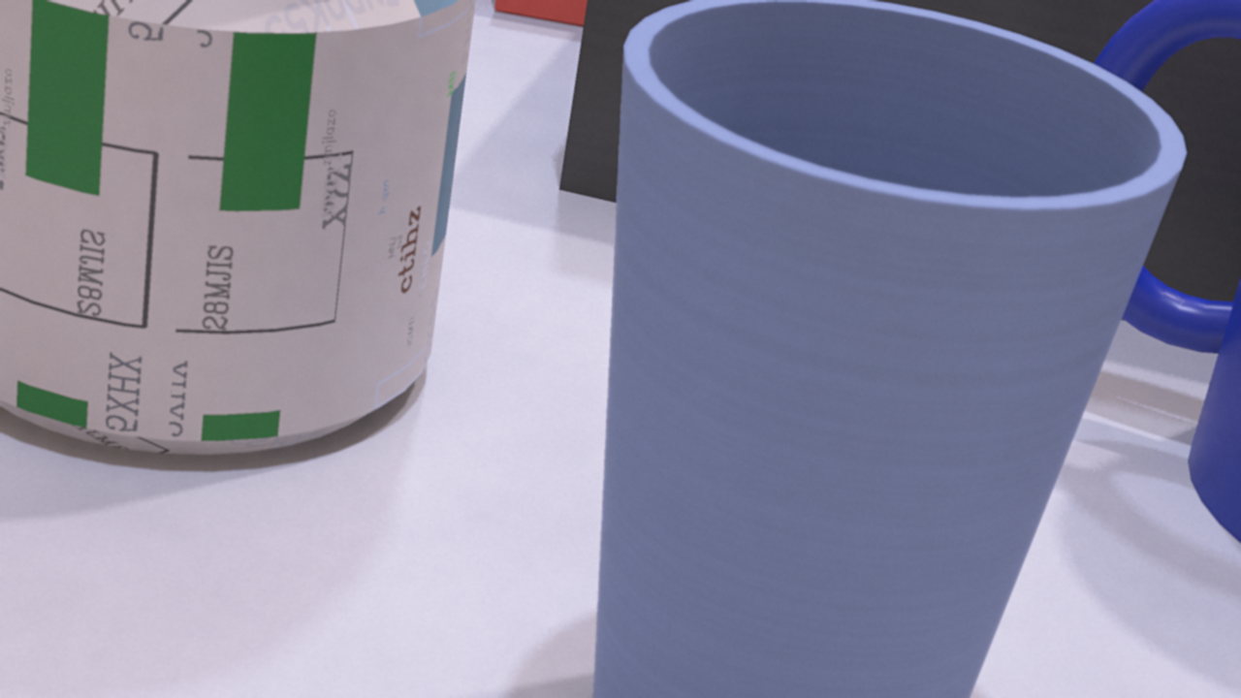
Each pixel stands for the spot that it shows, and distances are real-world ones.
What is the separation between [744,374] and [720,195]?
2.2cm

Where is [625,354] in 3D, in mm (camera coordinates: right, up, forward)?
(1, -1, 294)

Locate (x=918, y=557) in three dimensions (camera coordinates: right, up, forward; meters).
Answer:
(0.036, -0.025, 0.287)

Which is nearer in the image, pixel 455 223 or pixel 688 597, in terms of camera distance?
pixel 688 597

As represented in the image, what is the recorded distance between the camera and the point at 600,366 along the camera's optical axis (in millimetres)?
434

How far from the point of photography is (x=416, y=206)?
15.07 inches

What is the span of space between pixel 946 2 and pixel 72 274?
192 millimetres

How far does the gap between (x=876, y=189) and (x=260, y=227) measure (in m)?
0.132

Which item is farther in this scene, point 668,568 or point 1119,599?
point 1119,599

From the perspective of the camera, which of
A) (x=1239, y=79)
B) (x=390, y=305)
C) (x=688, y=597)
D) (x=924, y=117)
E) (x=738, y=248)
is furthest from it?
(x=1239, y=79)

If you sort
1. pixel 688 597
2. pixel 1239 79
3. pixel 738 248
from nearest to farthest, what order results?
pixel 738 248
pixel 688 597
pixel 1239 79

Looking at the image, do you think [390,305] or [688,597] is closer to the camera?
[688,597]

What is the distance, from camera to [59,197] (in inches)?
14.11

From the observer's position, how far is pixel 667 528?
295mm

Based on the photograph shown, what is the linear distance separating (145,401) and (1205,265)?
0.223 m

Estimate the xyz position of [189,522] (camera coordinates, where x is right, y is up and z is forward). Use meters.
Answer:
(-0.067, -0.027, 0.366)

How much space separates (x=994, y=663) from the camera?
1.194 feet

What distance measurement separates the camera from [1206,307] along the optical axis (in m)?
0.429

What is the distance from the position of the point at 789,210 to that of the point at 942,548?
0.166 ft

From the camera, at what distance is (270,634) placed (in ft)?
1.122

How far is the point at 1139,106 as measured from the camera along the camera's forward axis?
298 mm

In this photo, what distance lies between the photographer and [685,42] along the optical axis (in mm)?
305

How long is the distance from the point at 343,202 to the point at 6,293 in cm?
5.5
